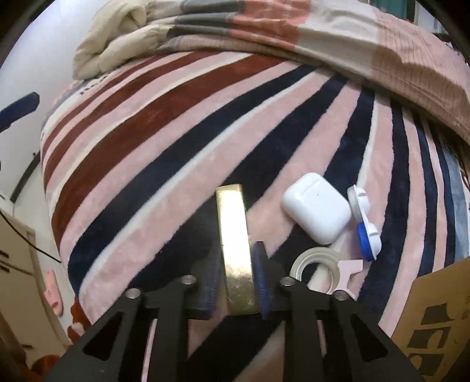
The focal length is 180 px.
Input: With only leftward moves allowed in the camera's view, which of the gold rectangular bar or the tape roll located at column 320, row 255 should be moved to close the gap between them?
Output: the tape roll
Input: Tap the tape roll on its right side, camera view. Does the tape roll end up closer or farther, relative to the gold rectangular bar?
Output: closer
